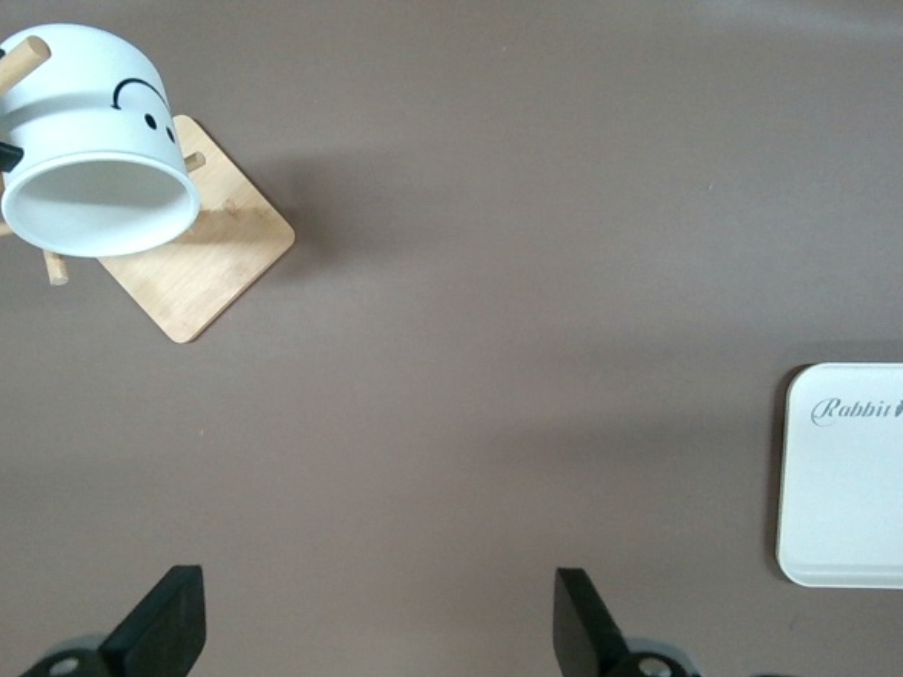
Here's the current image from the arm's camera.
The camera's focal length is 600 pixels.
Question: can u tell if the cup at (85, 152) is left or right of gripper
Reply in plain English.
Answer: I'd say left.

Question: if the hand moves 3 in straight ahead, does it still fall short of the cup at (85, 152)
Answer: Yes.

Question: In the gripper's camera frame: up or down to point at the cup at (85, 152)? Reply in plain English.
Answer: Looks like up.

